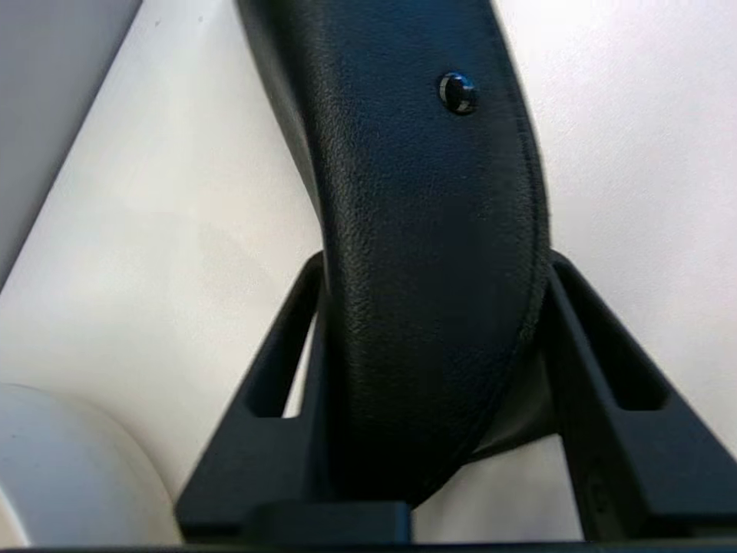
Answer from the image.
Prompt: Find the case. Give the pixel, then the depth in inches. It may not be in the frame, in which case answer can't see it.
Response: <424, 231>, 3.5 inches

Prompt: Work out how far pixel <46, 107> is from the camera's viewpoint. (in inches)
Response: 6.5

